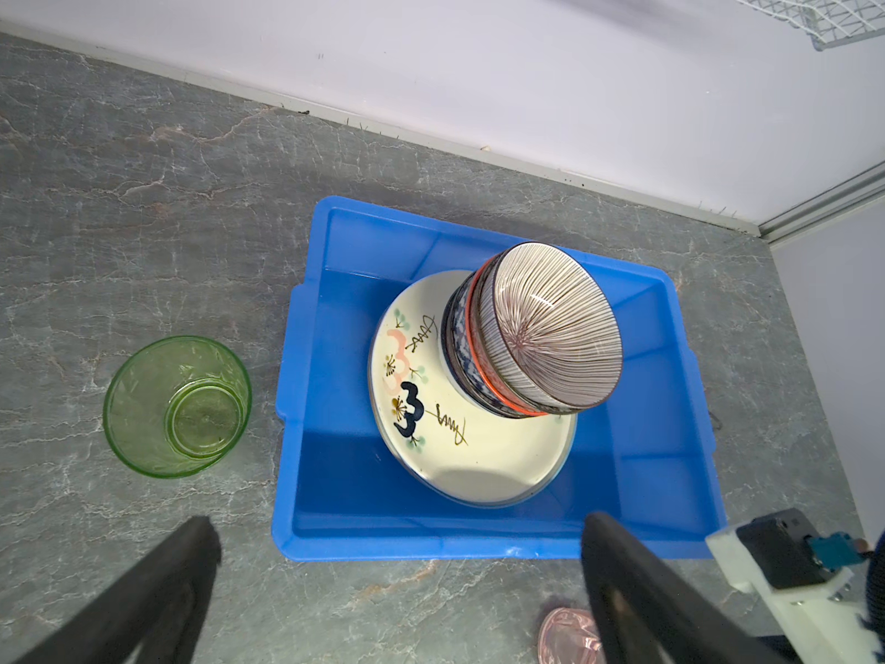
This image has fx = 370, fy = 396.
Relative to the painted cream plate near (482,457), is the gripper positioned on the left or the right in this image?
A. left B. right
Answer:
A. left
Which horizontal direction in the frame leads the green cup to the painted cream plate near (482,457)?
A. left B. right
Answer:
B. right
